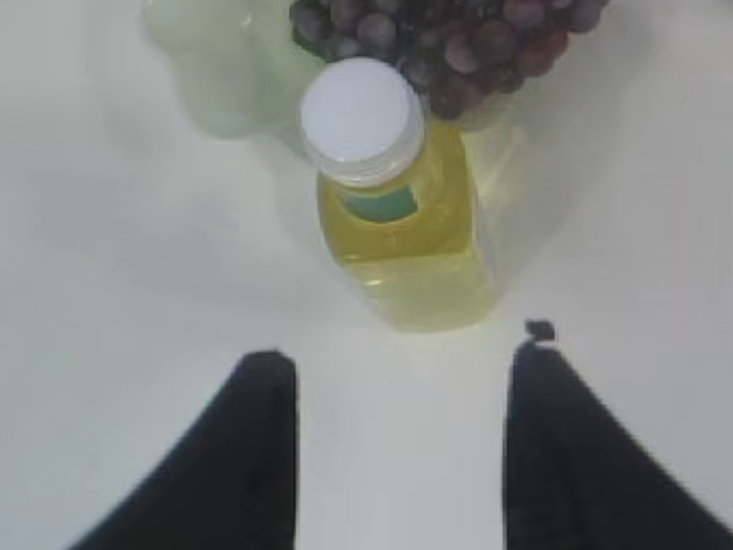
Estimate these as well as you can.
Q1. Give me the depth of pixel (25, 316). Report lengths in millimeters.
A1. 581 mm

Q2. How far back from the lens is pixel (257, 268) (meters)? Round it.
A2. 0.56 m

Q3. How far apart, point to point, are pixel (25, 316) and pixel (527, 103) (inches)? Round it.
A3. 11 in

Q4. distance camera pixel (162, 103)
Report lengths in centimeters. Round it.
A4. 60 cm

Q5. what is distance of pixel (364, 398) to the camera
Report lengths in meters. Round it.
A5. 0.53 m

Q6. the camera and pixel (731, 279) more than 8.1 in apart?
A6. yes

